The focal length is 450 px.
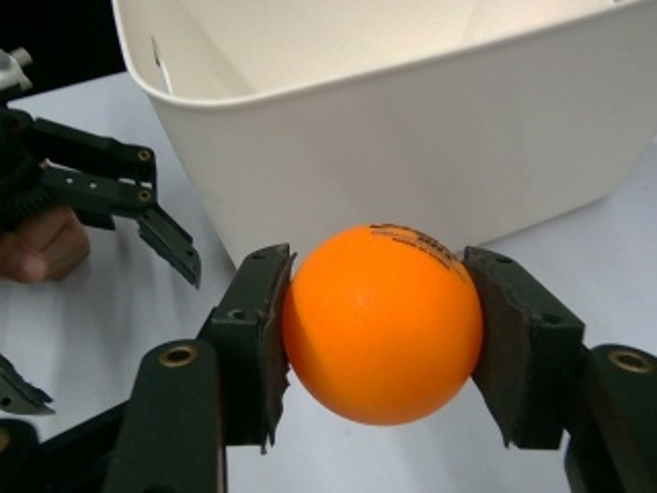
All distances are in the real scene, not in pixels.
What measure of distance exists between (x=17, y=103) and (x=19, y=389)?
0.301 m

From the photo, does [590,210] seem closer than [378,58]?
Yes

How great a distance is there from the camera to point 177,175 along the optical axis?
32.2 cm

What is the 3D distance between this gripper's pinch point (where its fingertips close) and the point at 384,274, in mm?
46

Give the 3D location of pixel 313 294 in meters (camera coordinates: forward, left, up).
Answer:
(0.070, 0.002, -0.008)

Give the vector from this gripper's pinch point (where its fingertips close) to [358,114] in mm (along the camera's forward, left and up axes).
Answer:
(32, 0, 49)

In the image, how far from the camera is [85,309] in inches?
10.47

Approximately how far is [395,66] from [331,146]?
35mm

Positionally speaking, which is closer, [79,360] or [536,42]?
[536,42]

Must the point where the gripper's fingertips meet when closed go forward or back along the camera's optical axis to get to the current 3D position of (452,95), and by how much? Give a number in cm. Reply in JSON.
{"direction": "forward", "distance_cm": 3.9}

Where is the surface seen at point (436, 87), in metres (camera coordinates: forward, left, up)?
(0.145, -0.035, 0.052)

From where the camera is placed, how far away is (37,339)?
257 millimetres

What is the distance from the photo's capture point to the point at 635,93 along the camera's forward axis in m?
0.188

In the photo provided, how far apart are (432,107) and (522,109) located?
0.140 feet

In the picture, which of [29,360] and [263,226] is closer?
[263,226]

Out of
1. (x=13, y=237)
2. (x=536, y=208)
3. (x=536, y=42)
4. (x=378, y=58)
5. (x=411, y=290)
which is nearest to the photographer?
(x=411, y=290)

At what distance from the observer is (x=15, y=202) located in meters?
0.198

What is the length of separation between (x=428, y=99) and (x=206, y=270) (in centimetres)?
17.8

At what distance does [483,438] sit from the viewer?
0.688 feet

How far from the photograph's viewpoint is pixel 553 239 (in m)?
0.269

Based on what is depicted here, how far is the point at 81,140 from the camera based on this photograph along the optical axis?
0.680 feet

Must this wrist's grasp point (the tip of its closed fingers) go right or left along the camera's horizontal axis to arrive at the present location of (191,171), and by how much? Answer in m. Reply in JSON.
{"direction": "left", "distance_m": 0.059}

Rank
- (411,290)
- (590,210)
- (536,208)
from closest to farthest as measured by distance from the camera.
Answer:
1. (411,290)
2. (536,208)
3. (590,210)

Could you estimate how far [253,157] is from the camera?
15.1cm

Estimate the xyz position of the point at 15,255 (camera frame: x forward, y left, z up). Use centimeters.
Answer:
(21.0, 14.8, -0.4)

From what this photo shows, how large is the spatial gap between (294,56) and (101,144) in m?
0.156

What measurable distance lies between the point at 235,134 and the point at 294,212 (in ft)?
0.167
